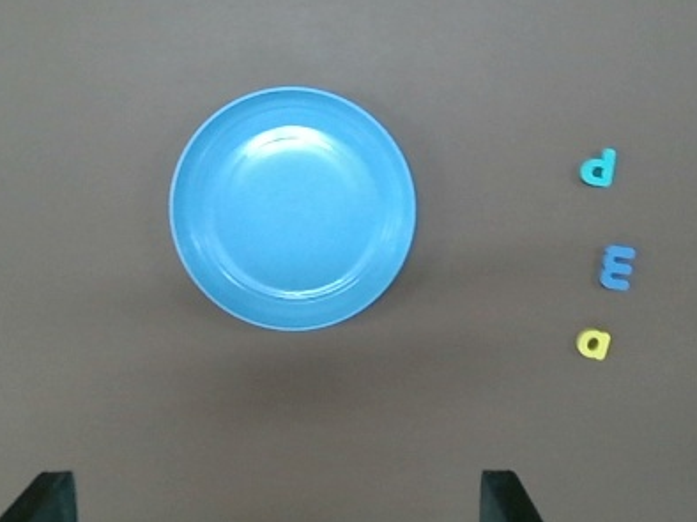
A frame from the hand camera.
Range to the point at [425, 402]? Answer: 60.6 cm
Let me check the distance from the point at [351, 23] to the point at [459, 427]. Answer: 35.6 cm
How much distance separates the camera from the point at [469, 22]? Answer: 55.0 cm
